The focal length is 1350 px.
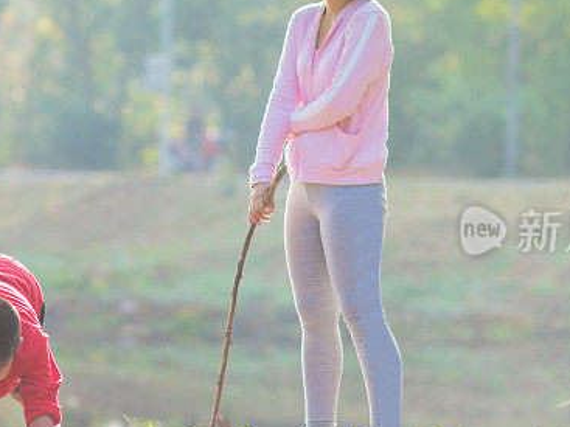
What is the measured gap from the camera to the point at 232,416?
14.6 metres

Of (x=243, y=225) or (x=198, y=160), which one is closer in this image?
(x=243, y=225)

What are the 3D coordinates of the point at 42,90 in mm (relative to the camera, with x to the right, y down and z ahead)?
(-7356, -3734, 40672)

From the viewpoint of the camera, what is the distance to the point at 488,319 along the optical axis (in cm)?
2122

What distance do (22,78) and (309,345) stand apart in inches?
1643

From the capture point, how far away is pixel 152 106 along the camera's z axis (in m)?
45.3

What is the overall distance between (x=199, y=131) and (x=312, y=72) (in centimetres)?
2640

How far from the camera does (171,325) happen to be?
2137cm

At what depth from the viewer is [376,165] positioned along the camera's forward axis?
4.82 m

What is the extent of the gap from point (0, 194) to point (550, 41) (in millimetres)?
13362

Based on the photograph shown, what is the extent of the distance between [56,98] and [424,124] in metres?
11.6

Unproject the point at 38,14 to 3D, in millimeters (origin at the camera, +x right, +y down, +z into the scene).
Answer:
(-9348, -7540, 50722)

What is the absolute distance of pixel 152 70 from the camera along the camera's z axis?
27.9 metres

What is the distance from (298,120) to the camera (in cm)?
485

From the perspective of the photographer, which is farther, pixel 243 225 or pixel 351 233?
pixel 243 225

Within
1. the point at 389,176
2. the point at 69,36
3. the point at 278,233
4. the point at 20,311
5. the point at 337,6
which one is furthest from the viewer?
the point at 69,36

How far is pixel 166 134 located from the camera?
28.6 meters

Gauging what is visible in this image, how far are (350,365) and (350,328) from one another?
13775 millimetres

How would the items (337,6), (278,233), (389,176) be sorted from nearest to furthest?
(337,6)
(278,233)
(389,176)

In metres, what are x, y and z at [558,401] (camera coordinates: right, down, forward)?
(3.21, 2.22, 16.18)

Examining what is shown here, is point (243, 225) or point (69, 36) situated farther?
point (69, 36)

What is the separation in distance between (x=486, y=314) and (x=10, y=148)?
20.0 meters

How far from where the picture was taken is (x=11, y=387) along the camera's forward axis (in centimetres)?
408
